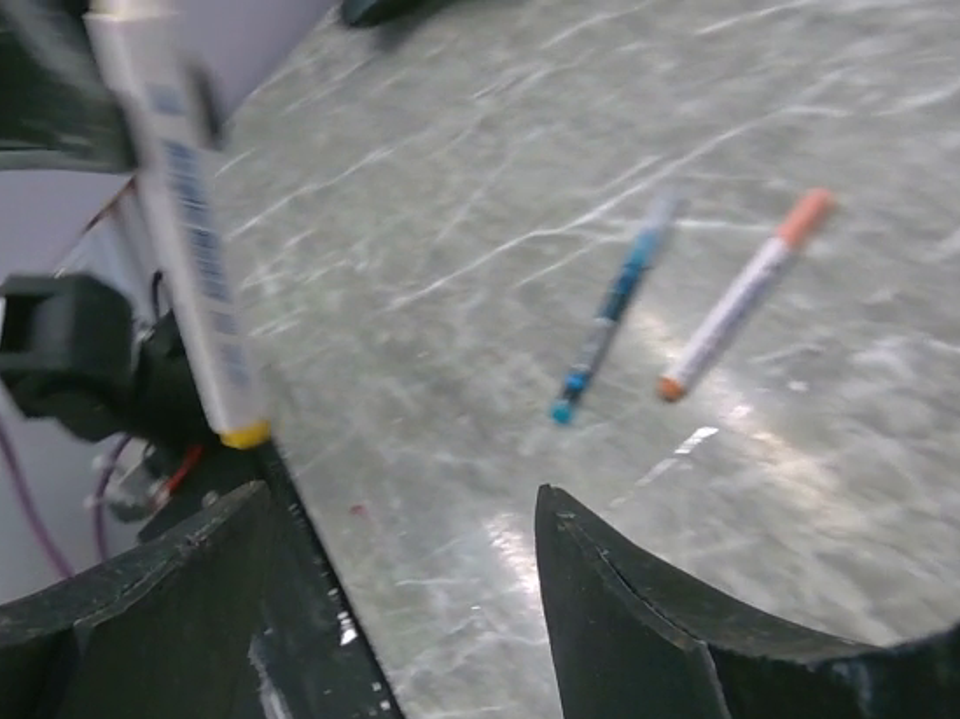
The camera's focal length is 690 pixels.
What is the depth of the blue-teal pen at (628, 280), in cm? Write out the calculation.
Physical size: about 14.4 cm
Opposite edges: (557, 420), (674, 191)
Size in pixels = sqrt((674 - 557)^2 + (420 - 191)^2) = 257 px
Depth = focal length * physical size / size in pixels = 690 * 14.4 / 257 = 38.7 cm
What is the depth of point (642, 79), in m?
0.412
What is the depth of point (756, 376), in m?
0.326
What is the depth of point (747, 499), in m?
0.311
